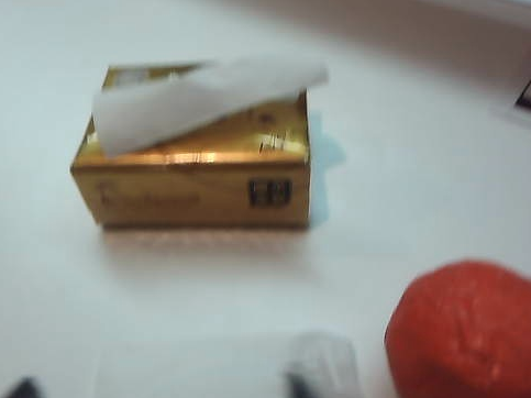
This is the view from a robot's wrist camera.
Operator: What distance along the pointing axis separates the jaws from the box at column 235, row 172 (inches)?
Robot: 6.7
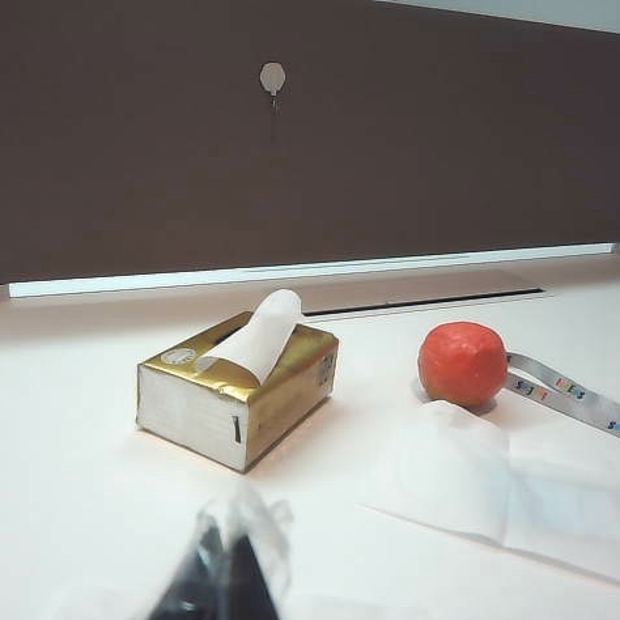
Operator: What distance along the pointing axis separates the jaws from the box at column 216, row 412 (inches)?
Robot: 9.8
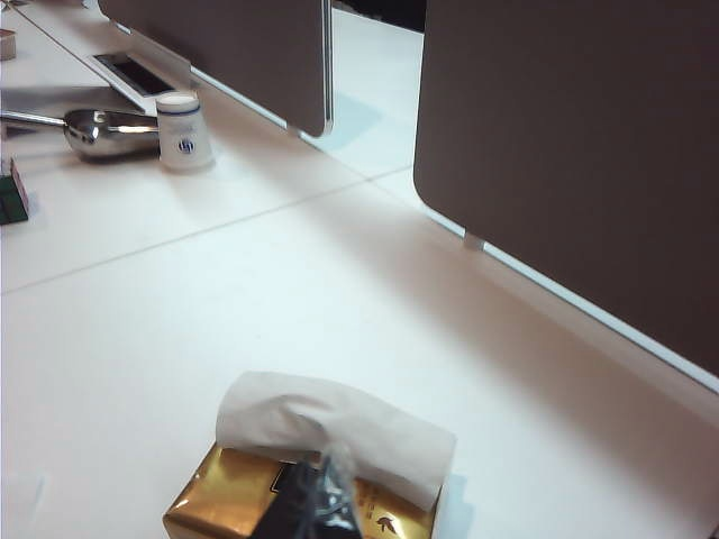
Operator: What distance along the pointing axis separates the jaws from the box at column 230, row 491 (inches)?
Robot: 4.1
